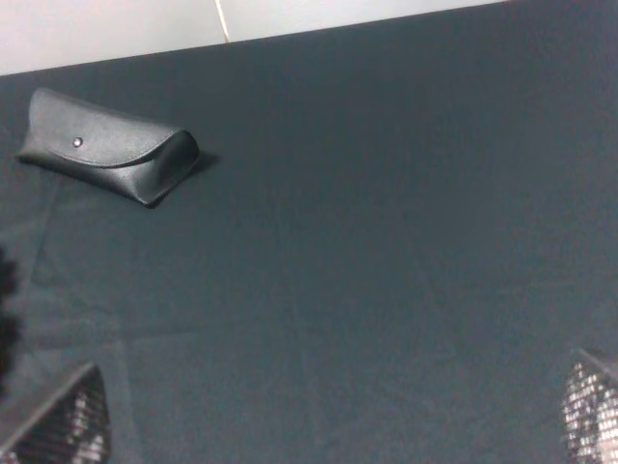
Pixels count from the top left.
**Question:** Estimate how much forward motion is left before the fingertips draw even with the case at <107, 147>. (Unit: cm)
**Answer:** Around 37.7 cm forward.

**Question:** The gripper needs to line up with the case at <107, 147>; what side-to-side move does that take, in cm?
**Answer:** Roughly 16.8 cm left.

